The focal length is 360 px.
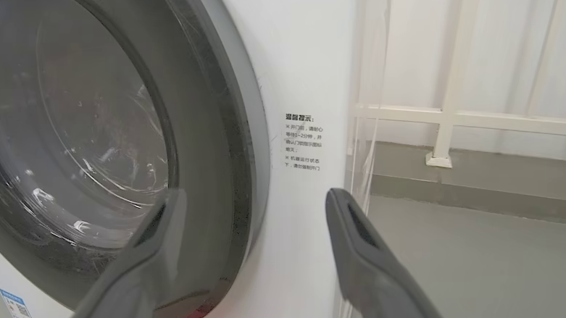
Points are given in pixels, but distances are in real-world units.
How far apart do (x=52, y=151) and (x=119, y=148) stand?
0.14 metres

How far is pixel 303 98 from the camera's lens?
0.27 m

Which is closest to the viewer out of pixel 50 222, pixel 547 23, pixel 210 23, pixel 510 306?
pixel 210 23

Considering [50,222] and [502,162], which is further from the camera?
[502,162]

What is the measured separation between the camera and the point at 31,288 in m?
0.54

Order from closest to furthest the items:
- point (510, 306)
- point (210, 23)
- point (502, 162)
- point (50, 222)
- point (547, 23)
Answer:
point (210, 23)
point (50, 222)
point (510, 306)
point (547, 23)
point (502, 162)

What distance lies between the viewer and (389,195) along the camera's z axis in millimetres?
1097

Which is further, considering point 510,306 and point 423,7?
point 423,7

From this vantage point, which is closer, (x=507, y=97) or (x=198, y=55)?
(x=198, y=55)

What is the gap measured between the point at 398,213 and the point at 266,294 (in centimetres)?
75.2

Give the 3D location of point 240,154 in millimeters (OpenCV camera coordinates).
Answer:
(-33, -3, 263)

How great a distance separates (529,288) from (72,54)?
95.6 centimetres

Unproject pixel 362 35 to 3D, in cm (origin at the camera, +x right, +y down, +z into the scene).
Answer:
(5.4, -8.5, 24.8)

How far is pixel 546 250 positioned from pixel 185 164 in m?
0.97

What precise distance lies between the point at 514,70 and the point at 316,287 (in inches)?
38.36

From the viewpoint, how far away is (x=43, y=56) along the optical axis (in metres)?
0.38

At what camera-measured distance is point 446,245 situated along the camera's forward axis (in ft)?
3.04

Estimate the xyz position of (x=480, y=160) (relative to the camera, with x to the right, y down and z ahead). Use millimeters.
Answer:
(601, 4, 1153)

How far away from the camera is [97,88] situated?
0.37m

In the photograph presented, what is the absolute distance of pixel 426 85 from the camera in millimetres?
1082

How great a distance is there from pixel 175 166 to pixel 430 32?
0.94 meters

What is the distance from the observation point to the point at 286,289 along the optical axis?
14.09 inches

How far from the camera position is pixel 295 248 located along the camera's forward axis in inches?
13.12
